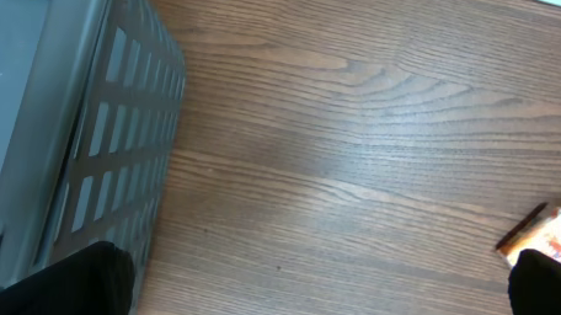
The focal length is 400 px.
Prompt: Where's the grey plastic basket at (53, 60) relative to the claw, left or right?
Response: Left.

Prompt: From the tips of the fingers, how far forward along the approach axis is the grey plastic basket?
Response: Around 4.1 centimetres.

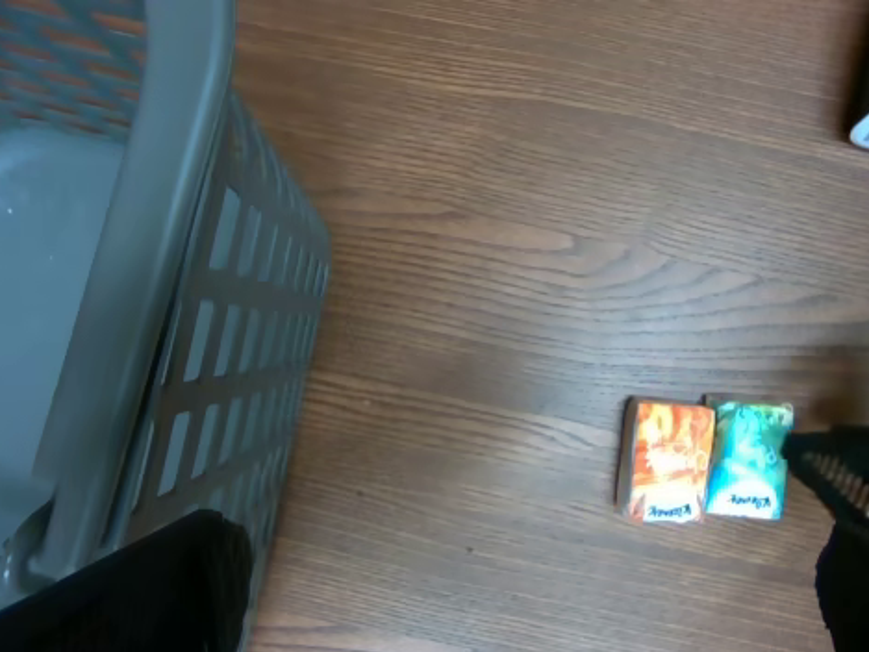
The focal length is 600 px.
Prompt: Where's the teal packet relative to the claw, left or right?
Response: Right.

Prompt: From the tips of the fingers, how far forward along the approach axis is the teal packet?
Response: Around 23.2 centimetres.

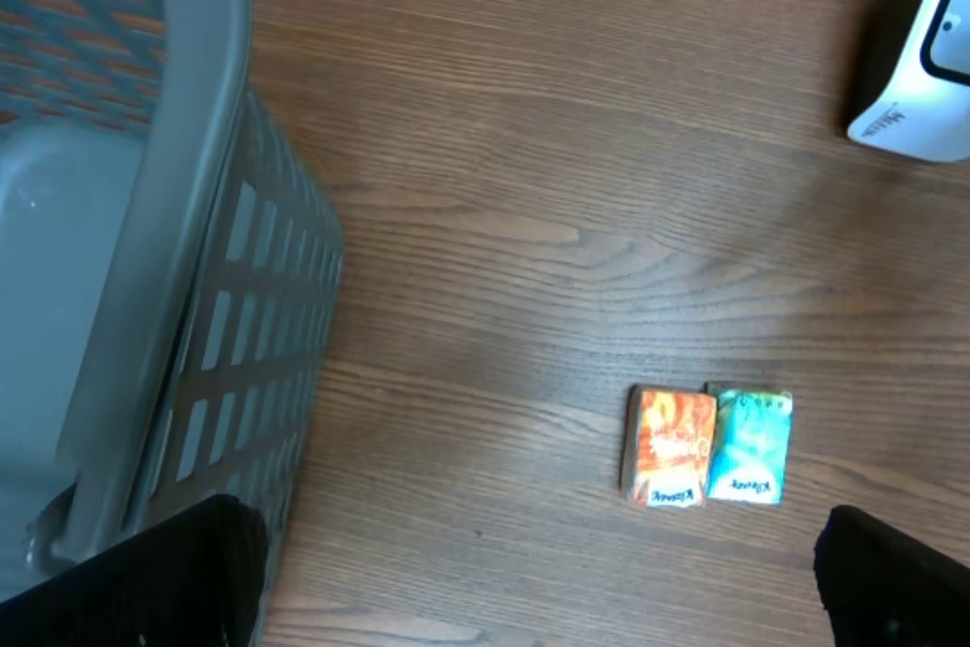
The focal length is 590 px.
Prompt: Where's the grey plastic basket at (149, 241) relative to the claw, left or right?
Response: Left.

Prompt: From the tips of the fingers, how far forward along the approach axis is the teal packet?
Response: Around 24.3 centimetres.

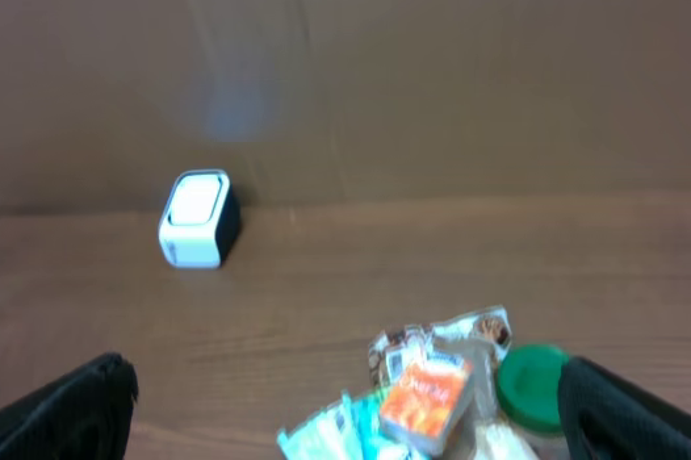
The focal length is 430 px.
Prompt: Where's the jar relative to the claw, left or right?
Response: Right.

Prompt: From the tips of the fingers, how far forward along the approach axis is the teal packet at (365, 408)?
Response: Around 18.5 centimetres.

